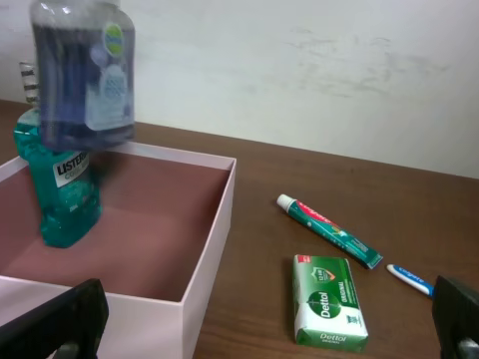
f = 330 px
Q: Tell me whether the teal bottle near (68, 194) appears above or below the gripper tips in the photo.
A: above
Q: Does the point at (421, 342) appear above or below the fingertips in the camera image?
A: below
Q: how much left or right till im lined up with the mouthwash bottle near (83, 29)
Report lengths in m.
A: 0.122 m left
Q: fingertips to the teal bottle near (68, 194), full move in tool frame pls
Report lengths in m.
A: 0.181 m left, 0.067 m down, 0.193 m forward
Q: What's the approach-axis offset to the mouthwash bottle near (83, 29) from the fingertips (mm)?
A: 168 mm
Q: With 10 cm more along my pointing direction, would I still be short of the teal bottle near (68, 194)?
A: yes
